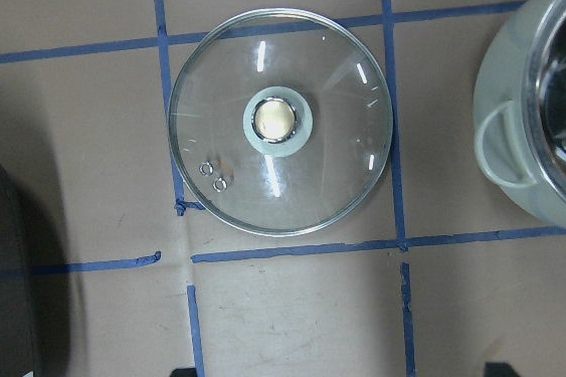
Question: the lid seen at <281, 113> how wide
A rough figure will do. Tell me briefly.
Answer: Close to 24 centimeters.

